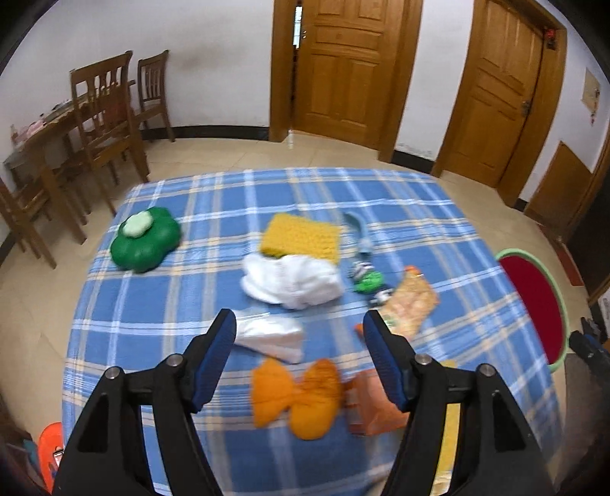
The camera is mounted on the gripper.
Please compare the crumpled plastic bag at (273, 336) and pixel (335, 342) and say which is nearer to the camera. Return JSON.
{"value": "crumpled plastic bag at (273, 336)"}
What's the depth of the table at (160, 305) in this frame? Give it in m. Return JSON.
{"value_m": 0.196}
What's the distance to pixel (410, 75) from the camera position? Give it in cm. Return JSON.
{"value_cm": 112.2}
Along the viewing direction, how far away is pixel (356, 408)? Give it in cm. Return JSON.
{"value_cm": 12.6}
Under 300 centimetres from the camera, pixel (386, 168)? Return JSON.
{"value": true}
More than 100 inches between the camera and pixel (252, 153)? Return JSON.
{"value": false}
